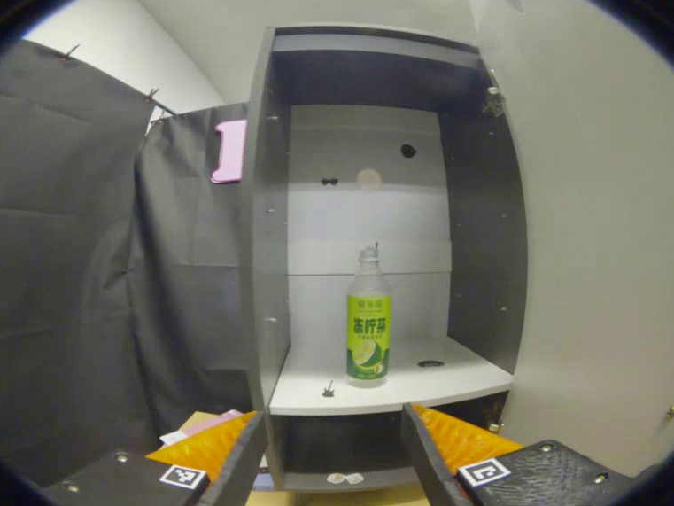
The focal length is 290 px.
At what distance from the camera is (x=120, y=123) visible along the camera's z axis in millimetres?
804

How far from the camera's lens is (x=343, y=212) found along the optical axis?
0.623 meters

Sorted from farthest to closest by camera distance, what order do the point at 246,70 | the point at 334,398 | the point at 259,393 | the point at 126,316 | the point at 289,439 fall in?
1. the point at 246,70
2. the point at 126,316
3. the point at 289,439
4. the point at 334,398
5. the point at 259,393

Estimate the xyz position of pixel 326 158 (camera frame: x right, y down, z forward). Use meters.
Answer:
(-0.023, -0.251, 0.626)

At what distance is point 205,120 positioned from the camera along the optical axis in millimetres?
1038

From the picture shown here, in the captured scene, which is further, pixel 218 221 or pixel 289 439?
pixel 218 221

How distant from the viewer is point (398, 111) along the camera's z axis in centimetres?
64.1

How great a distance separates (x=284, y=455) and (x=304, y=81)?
2.705 feet

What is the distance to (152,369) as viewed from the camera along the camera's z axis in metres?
0.833

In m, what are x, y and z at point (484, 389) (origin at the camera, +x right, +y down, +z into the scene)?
(0.223, 0.227, 0.336)

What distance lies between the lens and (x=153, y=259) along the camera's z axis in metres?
0.888

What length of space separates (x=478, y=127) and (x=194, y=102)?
2.308m

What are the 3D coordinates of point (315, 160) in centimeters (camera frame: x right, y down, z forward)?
(-4.8, -24.3, 62.4)

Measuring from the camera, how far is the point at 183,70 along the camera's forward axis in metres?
1.584

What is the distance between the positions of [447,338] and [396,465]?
34.8cm

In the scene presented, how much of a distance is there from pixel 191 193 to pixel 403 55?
36.10 inches

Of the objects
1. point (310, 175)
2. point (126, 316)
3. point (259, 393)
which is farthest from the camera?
point (126, 316)

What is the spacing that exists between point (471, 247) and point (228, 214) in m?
0.821

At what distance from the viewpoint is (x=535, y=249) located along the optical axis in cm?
32.0

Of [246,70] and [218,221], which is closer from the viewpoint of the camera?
[218,221]

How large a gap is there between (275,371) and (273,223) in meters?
0.256

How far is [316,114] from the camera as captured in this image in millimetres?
628

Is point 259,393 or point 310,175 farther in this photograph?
point 310,175
